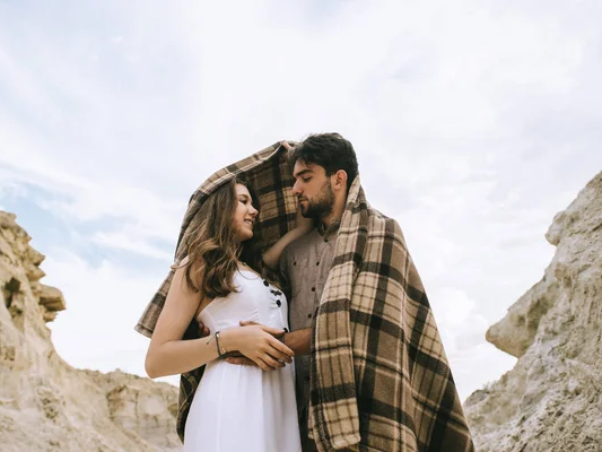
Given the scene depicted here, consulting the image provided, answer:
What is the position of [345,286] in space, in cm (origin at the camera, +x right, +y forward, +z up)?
(20, 271, -27)

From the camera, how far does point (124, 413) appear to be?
804 inches

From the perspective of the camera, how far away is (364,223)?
2987mm

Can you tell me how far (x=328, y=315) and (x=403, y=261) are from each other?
0.50 m

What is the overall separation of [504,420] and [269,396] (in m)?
3.07

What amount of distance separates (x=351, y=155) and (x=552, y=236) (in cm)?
202

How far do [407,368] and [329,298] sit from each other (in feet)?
1.57

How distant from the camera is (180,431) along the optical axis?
317 centimetres

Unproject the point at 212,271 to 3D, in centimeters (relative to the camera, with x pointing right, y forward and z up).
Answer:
(-43, 291, -22)

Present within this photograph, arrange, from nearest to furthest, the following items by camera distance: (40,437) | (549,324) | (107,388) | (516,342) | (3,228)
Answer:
(549,324)
(516,342)
(40,437)
(3,228)
(107,388)

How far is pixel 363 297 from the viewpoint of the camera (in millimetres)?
2730

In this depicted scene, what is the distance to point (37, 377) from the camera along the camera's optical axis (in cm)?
1309

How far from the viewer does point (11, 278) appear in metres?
13.7

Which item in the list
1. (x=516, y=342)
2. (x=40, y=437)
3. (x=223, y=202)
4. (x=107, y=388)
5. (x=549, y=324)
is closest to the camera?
(x=223, y=202)

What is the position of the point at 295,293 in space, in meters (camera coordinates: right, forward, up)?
(-0.03, 3.21, -0.36)

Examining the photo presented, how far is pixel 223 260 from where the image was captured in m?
2.98

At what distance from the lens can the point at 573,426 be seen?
2.98m

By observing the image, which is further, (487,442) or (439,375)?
(487,442)

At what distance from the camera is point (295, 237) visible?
349cm

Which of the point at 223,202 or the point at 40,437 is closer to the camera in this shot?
the point at 223,202

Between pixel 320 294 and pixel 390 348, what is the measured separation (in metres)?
0.53

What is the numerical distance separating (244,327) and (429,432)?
1014mm

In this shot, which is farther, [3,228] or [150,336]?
[3,228]
